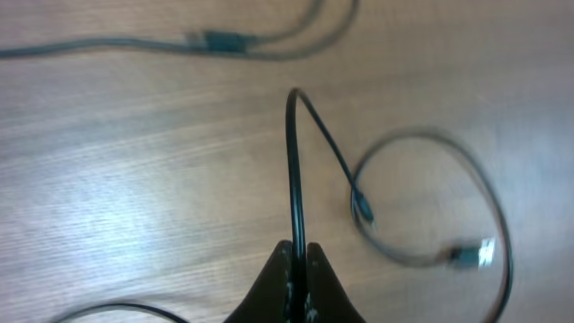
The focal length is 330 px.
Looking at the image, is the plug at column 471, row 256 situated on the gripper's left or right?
Right.

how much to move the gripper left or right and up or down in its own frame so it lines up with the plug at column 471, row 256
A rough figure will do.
13 cm right; 11 cm down.

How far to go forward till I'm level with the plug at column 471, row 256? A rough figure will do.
11 cm.

